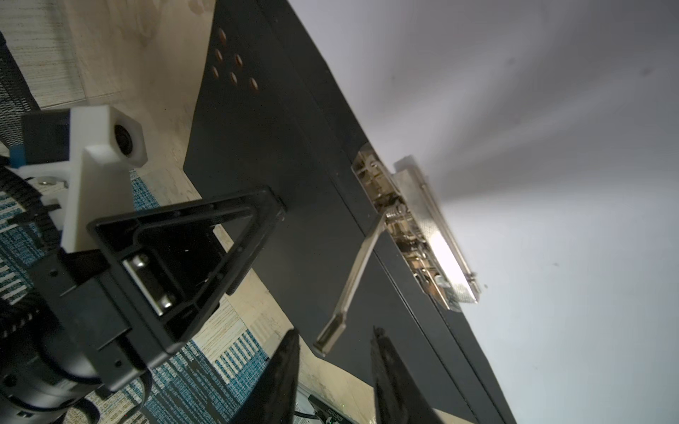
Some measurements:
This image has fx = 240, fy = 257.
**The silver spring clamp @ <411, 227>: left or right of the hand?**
Right

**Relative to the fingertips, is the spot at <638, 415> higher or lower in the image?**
Lower

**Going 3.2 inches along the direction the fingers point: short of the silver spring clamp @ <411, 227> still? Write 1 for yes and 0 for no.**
0

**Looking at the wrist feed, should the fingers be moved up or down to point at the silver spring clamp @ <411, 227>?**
Up

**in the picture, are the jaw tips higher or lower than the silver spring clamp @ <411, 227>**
Lower

